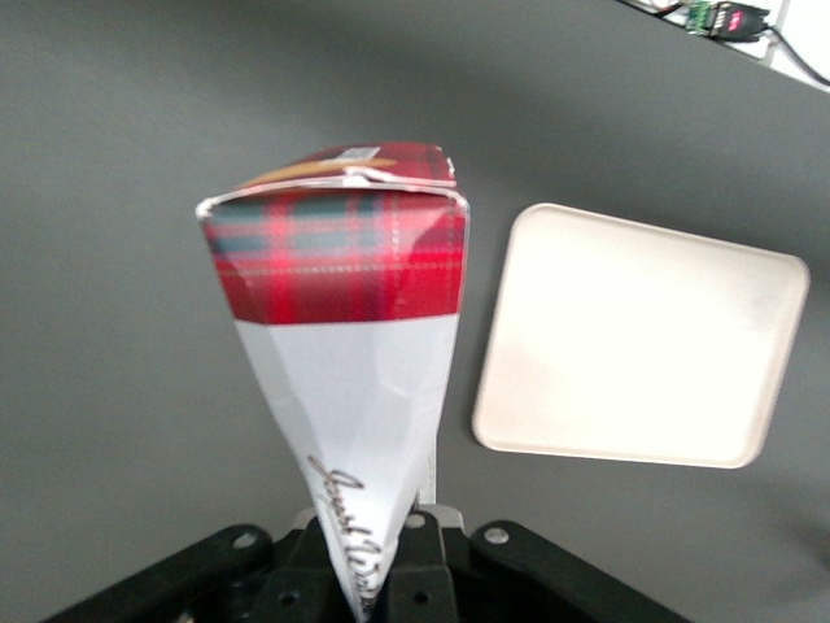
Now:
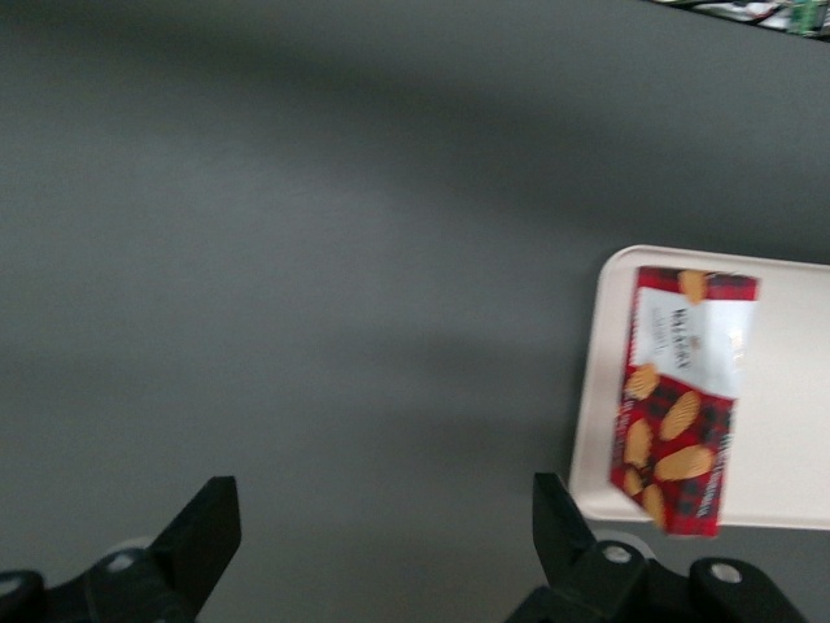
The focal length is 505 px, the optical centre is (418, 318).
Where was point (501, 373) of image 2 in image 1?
hidden
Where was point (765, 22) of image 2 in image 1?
[668, 17]
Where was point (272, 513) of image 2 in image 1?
[191, 431]
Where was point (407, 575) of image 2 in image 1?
hidden
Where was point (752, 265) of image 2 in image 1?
[642, 230]
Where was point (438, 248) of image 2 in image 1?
hidden
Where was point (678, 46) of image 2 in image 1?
[594, 25]
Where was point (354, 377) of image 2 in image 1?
hidden
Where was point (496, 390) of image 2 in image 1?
hidden
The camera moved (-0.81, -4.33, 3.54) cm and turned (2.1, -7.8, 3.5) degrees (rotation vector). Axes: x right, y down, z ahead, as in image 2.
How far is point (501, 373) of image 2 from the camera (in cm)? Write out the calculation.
Match in image 1: hidden, so can't triangulate
Depth ≈ 47.3 cm
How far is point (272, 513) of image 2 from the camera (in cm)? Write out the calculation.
Match in image 1: (191, 431)
Lens distortion: small
Corrected for the turn = (191, 431) rotated by (-2.1, 7.8, -3.5) degrees = (275, 456)
Parallax in y = 456 - 513 = -57 px
Pixels from centre = 456 - 318 = 138 px
Depth = (focal length * move down - pixels from centre * move ahead) / parallax = (505 * (-4.33) - 138 * 3.54) / (-57) = (-2186.65 - 488.52) / (-57) = -2675.17 / (-57) = 46.9 cm
